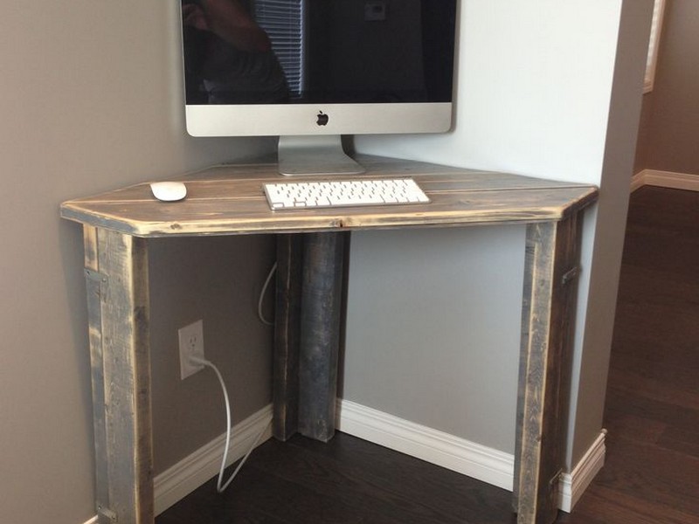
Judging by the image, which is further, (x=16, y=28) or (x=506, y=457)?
(x=506, y=457)

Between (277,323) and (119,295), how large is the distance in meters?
0.70

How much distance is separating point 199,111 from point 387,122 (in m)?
0.41

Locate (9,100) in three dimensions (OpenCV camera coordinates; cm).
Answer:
(-56, -26, 127)

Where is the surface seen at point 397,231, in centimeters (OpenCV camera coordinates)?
(12, -7, 189)

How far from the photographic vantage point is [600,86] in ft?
5.10

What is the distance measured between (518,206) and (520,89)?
0.37 meters

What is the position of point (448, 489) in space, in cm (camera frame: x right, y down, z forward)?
(24, 55, 189)

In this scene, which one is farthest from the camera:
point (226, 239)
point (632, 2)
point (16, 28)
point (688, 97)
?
point (688, 97)

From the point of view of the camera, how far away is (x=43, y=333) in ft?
4.65

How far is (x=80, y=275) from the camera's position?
1.47m

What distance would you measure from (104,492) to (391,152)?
997 mm

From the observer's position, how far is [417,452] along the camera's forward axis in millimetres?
2014

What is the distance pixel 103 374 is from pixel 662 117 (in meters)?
4.51

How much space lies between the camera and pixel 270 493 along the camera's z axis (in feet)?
6.07

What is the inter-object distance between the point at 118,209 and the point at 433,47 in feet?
2.57

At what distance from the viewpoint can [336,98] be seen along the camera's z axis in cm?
166

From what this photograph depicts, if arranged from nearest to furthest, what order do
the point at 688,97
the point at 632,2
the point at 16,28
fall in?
the point at 16,28, the point at 632,2, the point at 688,97

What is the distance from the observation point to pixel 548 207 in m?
1.42

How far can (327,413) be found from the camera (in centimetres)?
205

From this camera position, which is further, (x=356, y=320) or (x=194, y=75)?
(x=356, y=320)

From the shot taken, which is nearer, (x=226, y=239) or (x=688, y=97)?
(x=226, y=239)

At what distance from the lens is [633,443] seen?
83.0 inches
